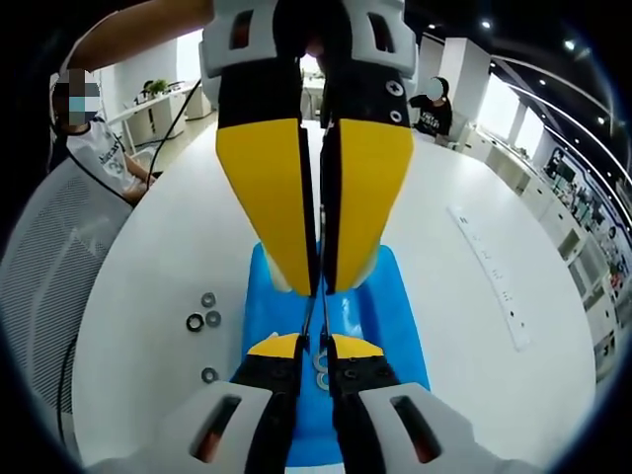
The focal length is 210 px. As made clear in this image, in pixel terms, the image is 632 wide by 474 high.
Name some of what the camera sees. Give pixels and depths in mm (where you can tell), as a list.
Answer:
- tweezers [324,312]
- container [395,326]: 153 mm

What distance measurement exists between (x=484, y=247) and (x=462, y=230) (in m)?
0.054

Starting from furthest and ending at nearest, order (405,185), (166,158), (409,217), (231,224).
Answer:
(166,158) → (405,185) → (409,217) → (231,224)

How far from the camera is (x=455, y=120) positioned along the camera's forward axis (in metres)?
1.545

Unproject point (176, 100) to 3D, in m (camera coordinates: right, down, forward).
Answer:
(-2.096, -2.104, 2.014)

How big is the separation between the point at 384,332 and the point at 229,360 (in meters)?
0.137

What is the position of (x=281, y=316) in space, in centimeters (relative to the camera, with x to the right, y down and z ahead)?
(-3.3, 6.7, 17.9)

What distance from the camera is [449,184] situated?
429mm

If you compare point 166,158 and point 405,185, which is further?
point 166,158

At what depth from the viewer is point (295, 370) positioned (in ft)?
0.242

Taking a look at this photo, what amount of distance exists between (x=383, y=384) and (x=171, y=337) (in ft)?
0.612

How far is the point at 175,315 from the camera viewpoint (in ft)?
0.531

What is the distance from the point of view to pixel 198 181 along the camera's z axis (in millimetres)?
315

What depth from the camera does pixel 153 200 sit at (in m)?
0.269

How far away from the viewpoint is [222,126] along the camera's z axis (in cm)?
4.5

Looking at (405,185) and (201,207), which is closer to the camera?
(201,207)

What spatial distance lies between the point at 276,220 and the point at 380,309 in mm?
160

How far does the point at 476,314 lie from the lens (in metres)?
0.198
